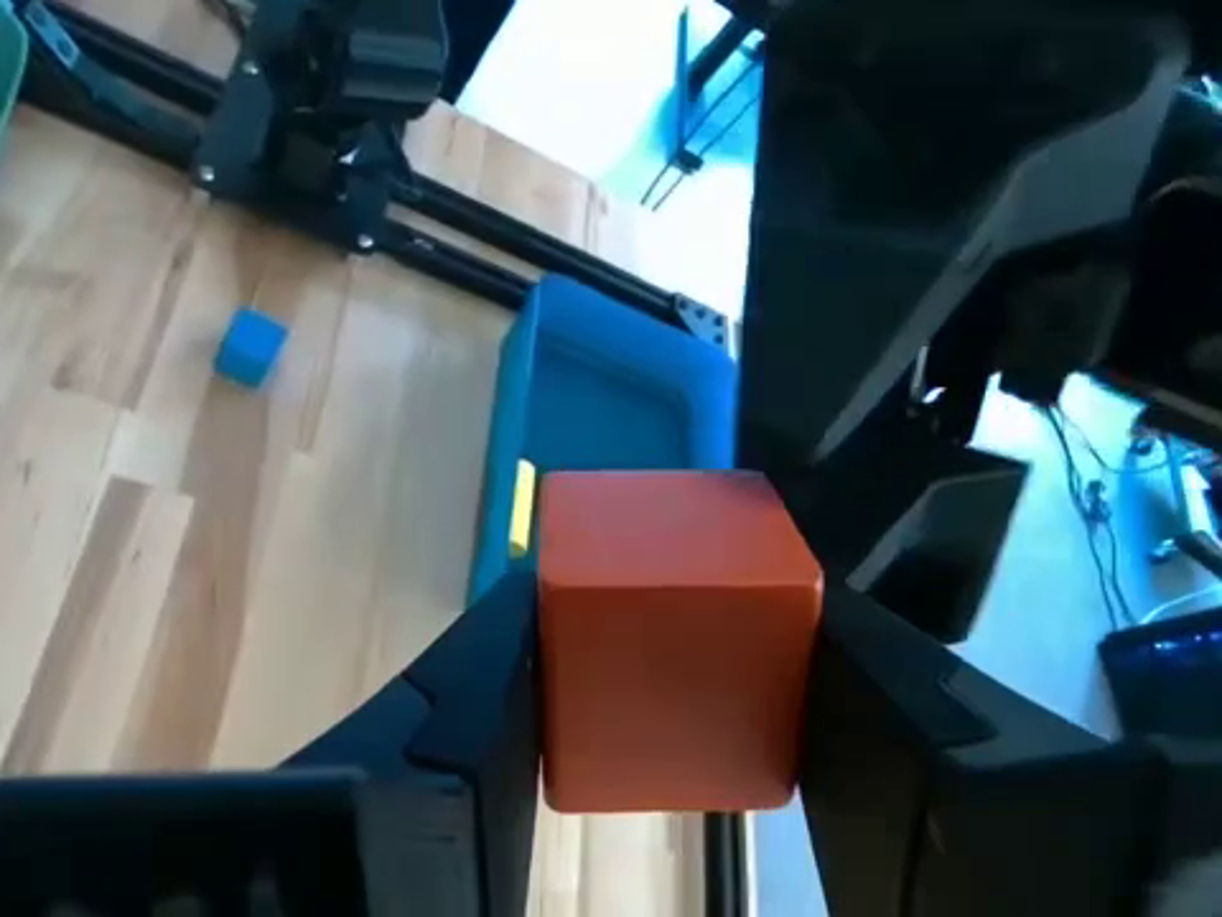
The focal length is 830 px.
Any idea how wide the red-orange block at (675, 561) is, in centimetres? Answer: 2.8 centimetres
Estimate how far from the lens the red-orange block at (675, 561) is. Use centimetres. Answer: 8.5 centimetres
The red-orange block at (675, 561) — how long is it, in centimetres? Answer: 3.9 centimetres
